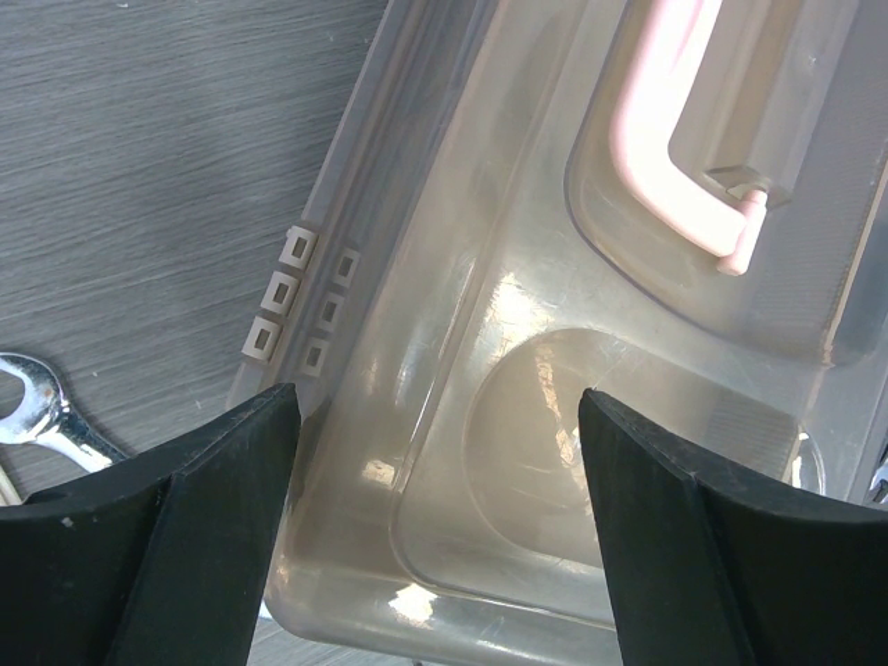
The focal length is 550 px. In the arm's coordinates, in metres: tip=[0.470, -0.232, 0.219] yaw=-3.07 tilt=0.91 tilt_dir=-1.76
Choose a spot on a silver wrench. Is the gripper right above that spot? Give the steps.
Silver wrench: pixel (47, 422)
Spot straight below the gripper: (340, 356)
Offset right in the image ≈ -0.155 m
Offset up in the image ≈ -0.033 m
Image right, in the arm's axes = (cos(yaw), sin(yaw)) = (cos(-3.07), sin(-3.07)) = (-0.997, -0.072)
Image up, in the arm's axes = (-sin(yaw), cos(yaw)) = (0.072, -0.997)
Move = offset right · image right + offset up · image up = -0.155 · (-0.997, -0.072) + (-0.033) · (0.072, -0.997) = (0.152, 0.044) m
Target = tip + move = (0.470, -0.232) + (0.152, 0.044) = (0.622, -0.188) m
Distance to move = √(0.152² + 0.044²) = 0.158 m
Lined up (within 0.02 m)? 0.158 ≥ 0.02, so no
